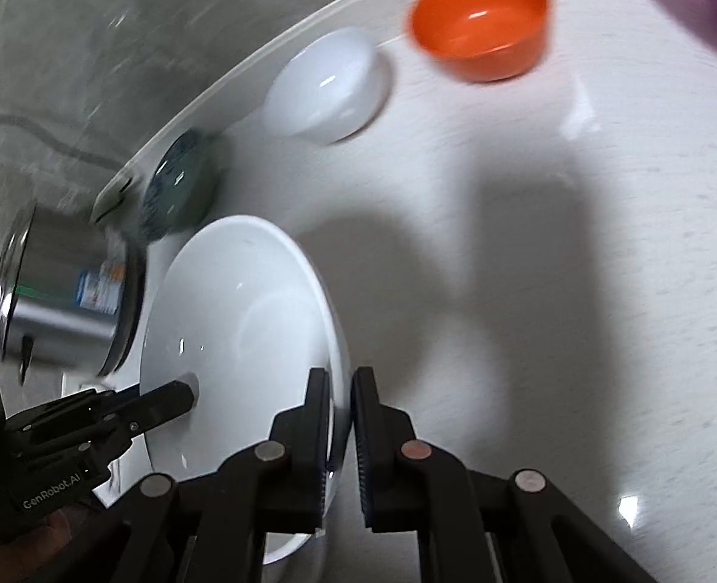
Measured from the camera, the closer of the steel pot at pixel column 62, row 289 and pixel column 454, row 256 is pixel column 454, row 256.
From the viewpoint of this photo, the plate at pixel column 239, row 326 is 18.1 centimeters away.
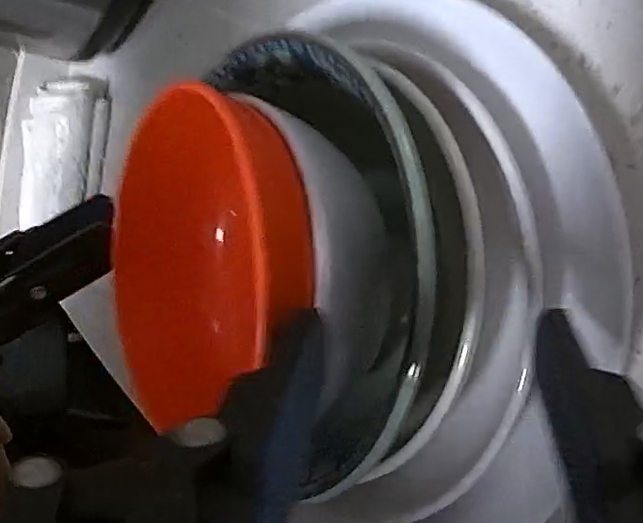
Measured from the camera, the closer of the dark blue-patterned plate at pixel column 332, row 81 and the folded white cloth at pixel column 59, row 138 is the dark blue-patterned plate.
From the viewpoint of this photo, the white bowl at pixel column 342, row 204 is 13.4 centimeters away.
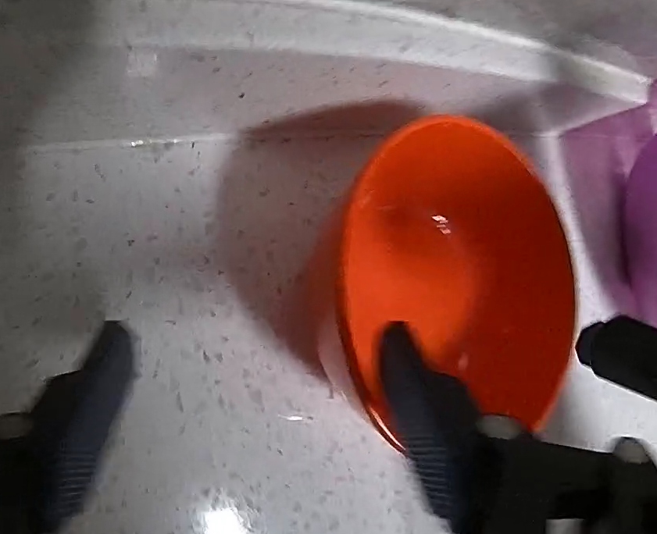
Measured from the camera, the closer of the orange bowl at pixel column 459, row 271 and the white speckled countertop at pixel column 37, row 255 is the white speckled countertop.
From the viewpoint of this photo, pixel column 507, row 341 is 16.7 centimeters away.
